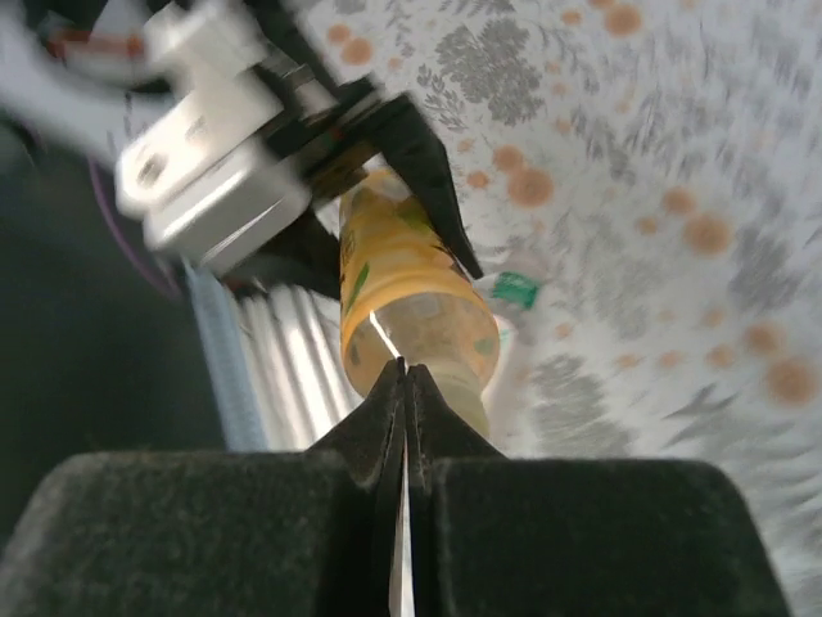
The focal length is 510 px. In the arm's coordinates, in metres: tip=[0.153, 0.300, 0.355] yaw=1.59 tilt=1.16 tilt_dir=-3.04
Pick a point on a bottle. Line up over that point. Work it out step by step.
Bottle: pixel (409, 305)
Where the gripper would land: (482, 429)
Gap right in the picture ≈ -0.003 m
Gap up in the picture ≈ 0.026 m
Picture right, in the arm's axes = (cos(yaw), sin(yaw)) = (cos(1.59), sin(1.59)) = (-0.019, 1.000)
Picture up, in the arm's axes = (-sin(yaw), cos(yaw)) = (-1.000, -0.019)
Move = gap right × picture right + gap up × picture up = -0.003 × (-0.019, 1.000) + 0.026 × (-1.000, -0.019) = (-0.026, -0.003) m
Target = tip + move = (0.153, 0.300) + (-0.026, -0.003) = (0.127, 0.297) m
Distance to move = √((-0.026)² + (-0.003)²) = 0.026 m
Lined up to begin with (within 0.02 m)? 0.026 ≥ 0.02, so no
